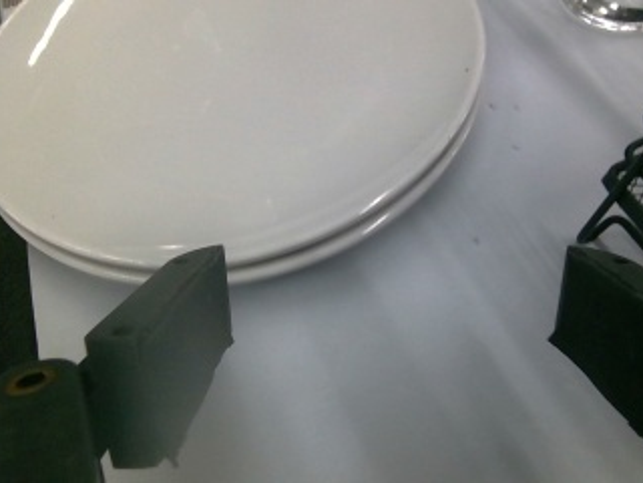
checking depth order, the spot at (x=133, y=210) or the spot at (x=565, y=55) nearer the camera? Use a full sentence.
Of the spot at (x=133, y=210) and the spot at (x=565, y=55), the lower depth value goes to the spot at (x=133, y=210).
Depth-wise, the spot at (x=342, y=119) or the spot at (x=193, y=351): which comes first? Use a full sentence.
For the spot at (x=342, y=119) versus the spot at (x=193, y=351), closer to the camera is the spot at (x=193, y=351).
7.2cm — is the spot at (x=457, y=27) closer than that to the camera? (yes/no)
no
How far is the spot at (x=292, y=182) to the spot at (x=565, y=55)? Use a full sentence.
The estimated distance from the spot at (x=565, y=55) to the spot at (x=292, y=182) is 13.5cm.
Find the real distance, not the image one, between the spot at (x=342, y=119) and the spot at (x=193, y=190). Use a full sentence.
The vector from the spot at (x=342, y=119) to the spot at (x=193, y=190) has a length of 6.1cm.
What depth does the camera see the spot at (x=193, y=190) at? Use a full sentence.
The estimated depth of the spot at (x=193, y=190) from the camera is 16.3cm.
